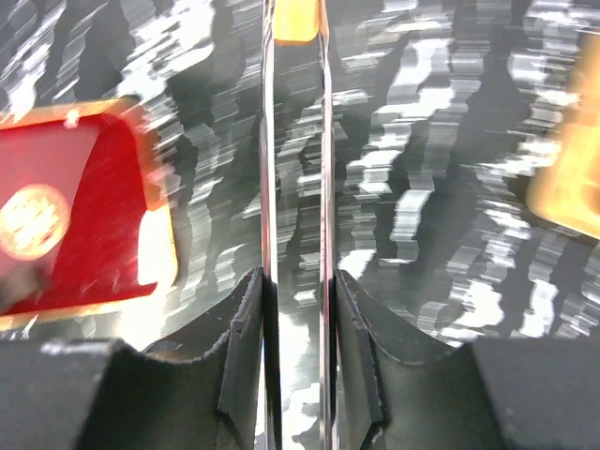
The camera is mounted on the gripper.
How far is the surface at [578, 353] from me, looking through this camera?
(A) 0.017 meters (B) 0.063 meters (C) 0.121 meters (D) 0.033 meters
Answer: D
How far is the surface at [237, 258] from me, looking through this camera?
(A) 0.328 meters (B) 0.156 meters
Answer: A
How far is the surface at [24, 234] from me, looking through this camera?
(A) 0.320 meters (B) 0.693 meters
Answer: A
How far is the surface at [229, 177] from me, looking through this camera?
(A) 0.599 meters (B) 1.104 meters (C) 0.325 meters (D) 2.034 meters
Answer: C
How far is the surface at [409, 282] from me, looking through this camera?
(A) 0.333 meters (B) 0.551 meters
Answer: A
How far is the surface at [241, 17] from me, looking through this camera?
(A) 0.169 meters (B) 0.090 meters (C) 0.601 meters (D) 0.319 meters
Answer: D
